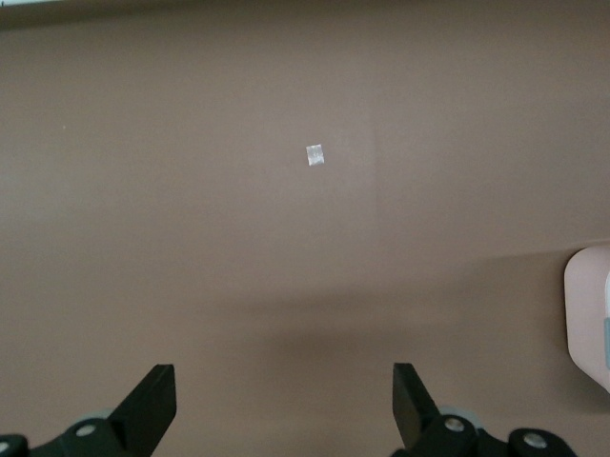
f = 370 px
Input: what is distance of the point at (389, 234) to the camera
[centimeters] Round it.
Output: Approx. 57cm.
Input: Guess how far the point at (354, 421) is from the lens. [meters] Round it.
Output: Approx. 0.60m.
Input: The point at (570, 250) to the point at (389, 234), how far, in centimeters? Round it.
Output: Approx. 27cm.
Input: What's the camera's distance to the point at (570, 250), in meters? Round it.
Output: Approx. 0.55m.
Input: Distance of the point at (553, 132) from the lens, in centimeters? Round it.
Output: Approx. 54cm.
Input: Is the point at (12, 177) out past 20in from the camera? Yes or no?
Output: Yes.
